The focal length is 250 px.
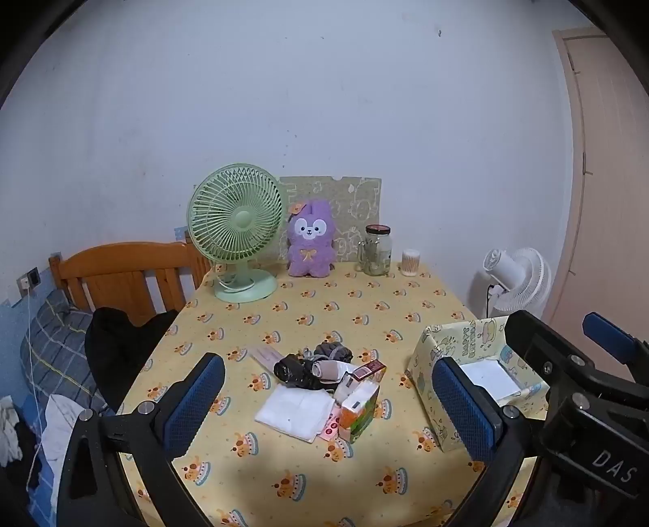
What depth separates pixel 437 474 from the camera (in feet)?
0.70

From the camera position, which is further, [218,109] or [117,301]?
[117,301]

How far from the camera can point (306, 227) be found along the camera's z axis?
2.266ft

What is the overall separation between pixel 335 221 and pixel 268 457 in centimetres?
67.3

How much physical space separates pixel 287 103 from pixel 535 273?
97.7cm

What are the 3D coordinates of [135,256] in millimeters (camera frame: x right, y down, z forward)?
(-691, -97, 702)

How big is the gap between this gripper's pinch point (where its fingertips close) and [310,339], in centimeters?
34.5

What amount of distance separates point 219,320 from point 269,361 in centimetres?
20.2

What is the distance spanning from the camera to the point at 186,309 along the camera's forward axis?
542 mm

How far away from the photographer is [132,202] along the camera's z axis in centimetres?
64.4

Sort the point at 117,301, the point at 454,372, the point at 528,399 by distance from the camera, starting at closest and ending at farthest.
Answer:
the point at 454,372
the point at 528,399
the point at 117,301

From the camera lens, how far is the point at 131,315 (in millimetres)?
789

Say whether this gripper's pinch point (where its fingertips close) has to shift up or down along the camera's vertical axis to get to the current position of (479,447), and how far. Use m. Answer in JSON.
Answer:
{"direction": "down", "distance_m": 0.021}

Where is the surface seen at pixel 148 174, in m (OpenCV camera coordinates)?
(-0.596, -0.366, 0.616)

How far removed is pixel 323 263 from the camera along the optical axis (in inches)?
27.61

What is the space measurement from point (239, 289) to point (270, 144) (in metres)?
0.43

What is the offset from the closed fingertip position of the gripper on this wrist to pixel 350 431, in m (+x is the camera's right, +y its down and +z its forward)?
(0.027, 0.137, 0.123)

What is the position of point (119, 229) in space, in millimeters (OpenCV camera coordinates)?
(-774, -201, 672)

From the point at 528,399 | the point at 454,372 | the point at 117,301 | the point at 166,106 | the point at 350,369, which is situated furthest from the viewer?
the point at 117,301

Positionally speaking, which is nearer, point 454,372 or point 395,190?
point 454,372

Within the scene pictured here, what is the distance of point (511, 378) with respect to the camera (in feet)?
1.06

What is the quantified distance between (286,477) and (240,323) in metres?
0.34

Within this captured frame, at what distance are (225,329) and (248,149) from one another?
0.52m

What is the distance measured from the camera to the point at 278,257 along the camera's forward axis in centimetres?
80.3

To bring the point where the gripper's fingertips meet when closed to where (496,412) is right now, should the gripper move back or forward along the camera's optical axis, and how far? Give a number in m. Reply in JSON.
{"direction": "back", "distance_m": 0.067}

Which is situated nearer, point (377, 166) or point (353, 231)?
point (377, 166)

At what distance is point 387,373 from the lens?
0.38m
